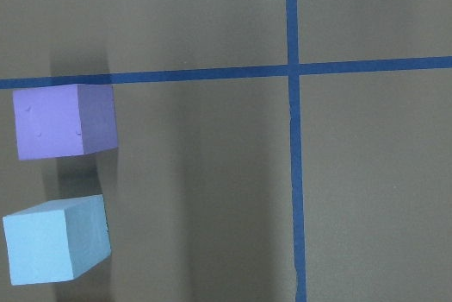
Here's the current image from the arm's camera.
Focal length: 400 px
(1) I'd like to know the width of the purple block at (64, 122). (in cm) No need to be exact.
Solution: The purple block at (64, 122) is roughly 6 centimetres across.
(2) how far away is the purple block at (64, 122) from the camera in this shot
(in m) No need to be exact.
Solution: The camera is separated from the purple block at (64, 122) by 0.34 metres.
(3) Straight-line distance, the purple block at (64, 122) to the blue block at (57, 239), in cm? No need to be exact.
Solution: The distance from the purple block at (64, 122) to the blue block at (57, 239) is 10 centimetres.
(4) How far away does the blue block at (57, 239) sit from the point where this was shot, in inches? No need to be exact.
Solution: In this image, the depth of the blue block at (57, 239) is roughly 13 inches.
